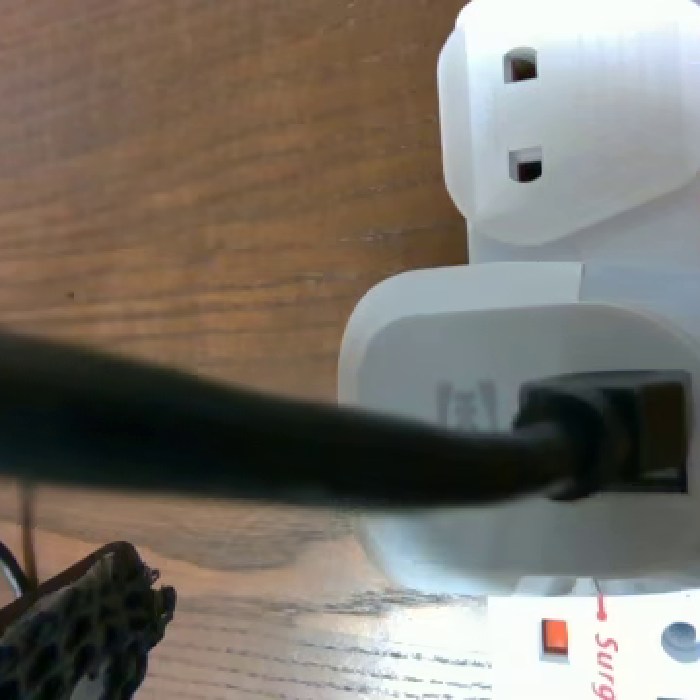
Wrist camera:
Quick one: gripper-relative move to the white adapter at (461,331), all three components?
right 0.3 centimetres, up 3.7 centimetres, forward 0.9 centimetres
